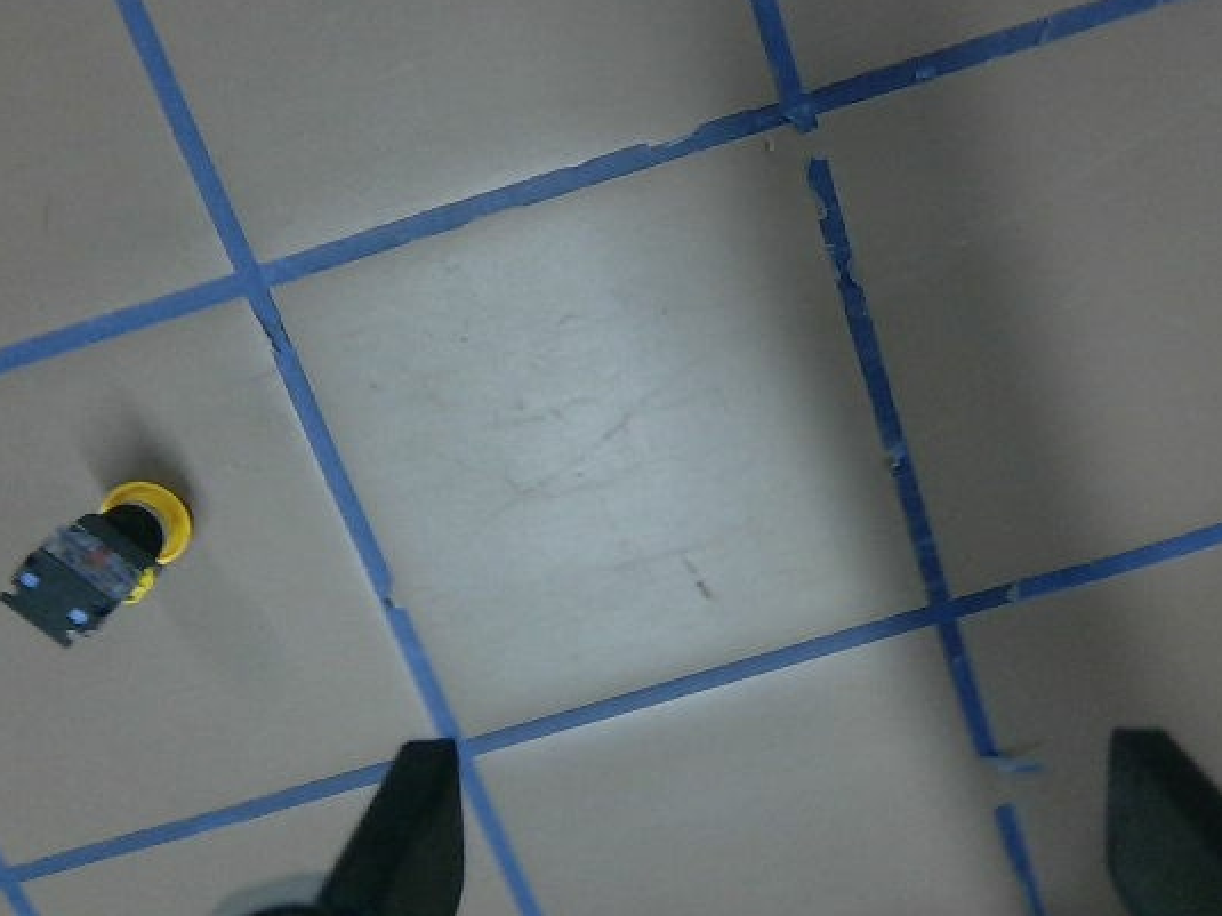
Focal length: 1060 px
- The yellow button at (99, 556): how long?
- 7.9 cm.
- Do you know how wide the yellow button at (99, 556) is?
- 4.0 cm.
- Camera-to-yellow button at (99, 556) range?
- 41.5 cm.
